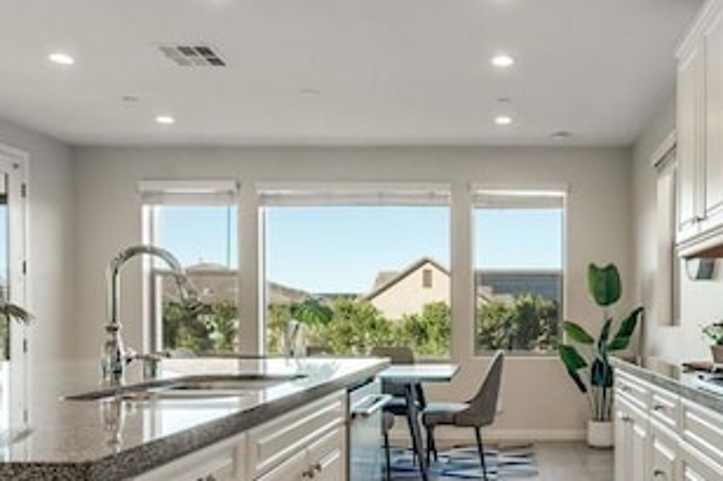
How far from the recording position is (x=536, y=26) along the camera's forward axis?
4.15 metres

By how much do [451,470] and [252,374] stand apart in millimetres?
3078

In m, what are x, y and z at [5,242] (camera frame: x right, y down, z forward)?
(-2.87, 0.07, 6.91)

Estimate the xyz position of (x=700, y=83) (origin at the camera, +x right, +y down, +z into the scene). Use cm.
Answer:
(143, -67, 302)

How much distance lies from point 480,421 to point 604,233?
265cm

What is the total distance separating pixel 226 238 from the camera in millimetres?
7530

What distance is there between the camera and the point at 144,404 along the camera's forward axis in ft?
5.88

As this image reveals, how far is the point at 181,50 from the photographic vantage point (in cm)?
494

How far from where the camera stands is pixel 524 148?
6.99 m

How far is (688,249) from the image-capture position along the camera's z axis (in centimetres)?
320

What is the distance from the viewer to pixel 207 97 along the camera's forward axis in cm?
592

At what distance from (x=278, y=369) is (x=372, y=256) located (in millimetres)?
4207

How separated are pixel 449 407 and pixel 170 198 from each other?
3.65 metres

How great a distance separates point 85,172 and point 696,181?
6.21 meters

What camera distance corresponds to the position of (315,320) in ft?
23.9

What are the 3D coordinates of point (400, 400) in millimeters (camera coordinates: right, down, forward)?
(291, 1183, 5459)

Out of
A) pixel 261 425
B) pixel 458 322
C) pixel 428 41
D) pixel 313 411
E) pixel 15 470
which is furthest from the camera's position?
pixel 458 322

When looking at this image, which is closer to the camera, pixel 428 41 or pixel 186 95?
pixel 428 41

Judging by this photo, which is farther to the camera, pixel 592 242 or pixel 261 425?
pixel 592 242

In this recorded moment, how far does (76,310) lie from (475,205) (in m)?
3.96

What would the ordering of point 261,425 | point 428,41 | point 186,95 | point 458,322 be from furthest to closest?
1. point 458,322
2. point 186,95
3. point 428,41
4. point 261,425

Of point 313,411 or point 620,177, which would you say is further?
point 620,177

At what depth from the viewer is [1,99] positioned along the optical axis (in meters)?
6.28
